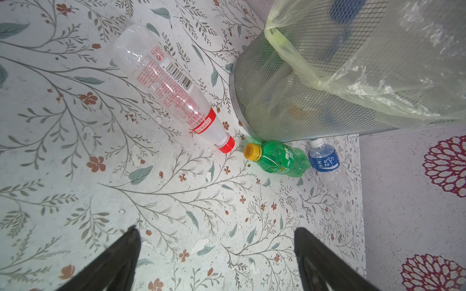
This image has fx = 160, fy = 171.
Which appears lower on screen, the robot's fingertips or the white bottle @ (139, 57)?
the robot's fingertips

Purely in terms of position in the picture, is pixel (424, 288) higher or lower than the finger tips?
lower

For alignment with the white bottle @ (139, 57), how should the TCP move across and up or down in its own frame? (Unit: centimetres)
left 8.9 centimetres, then up 8.7 centimetres

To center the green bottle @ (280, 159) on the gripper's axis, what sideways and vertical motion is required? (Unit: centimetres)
right 11.0 centimetres, then down 7.2 centimetres

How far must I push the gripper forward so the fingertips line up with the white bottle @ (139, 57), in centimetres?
approximately 13.8 centimetres

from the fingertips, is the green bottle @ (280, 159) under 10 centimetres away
nope

